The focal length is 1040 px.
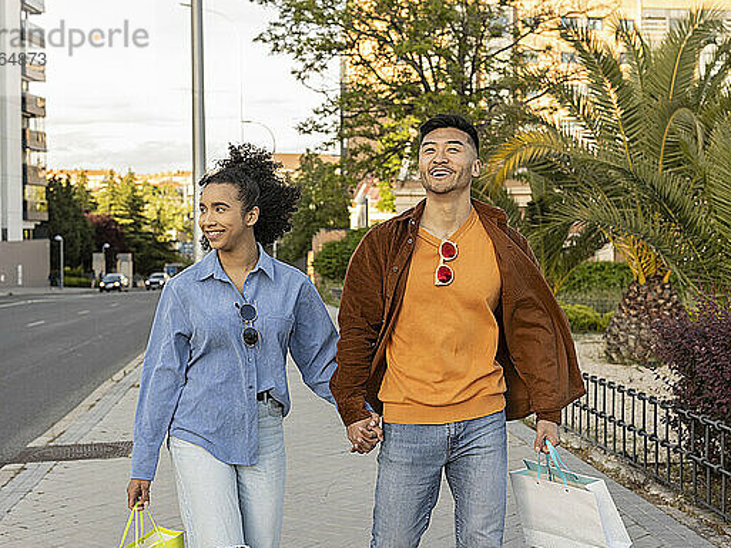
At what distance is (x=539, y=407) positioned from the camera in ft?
11.5

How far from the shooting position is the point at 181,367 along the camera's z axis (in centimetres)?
349

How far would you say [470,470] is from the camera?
138 inches

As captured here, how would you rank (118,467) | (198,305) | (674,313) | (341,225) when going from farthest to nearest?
(341,225)
(674,313)
(118,467)
(198,305)

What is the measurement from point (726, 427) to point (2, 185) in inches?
2857

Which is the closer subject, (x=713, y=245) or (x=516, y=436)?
(x=516, y=436)

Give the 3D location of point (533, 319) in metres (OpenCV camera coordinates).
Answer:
(0.57, 0.15, 3.52)

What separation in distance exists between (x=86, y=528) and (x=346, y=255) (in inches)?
1279

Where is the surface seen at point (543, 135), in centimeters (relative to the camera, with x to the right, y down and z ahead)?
(214, -166, 1250)

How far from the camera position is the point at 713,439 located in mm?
6073

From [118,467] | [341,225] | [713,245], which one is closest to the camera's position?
[118,467]

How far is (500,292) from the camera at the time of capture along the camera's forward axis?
3506 mm

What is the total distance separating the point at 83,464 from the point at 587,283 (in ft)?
75.5

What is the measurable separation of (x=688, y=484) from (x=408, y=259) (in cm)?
402

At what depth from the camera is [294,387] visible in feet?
41.9

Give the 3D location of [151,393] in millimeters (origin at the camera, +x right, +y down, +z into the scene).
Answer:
(-710, 398, 3465)

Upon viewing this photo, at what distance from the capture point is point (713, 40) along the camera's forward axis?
13725 millimetres

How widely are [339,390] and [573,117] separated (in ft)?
39.2

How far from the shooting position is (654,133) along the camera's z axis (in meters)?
13.1

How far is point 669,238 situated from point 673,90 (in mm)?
2680

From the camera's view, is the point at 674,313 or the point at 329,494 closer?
the point at 329,494

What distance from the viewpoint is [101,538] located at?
226 inches

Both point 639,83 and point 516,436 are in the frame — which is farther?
point 639,83
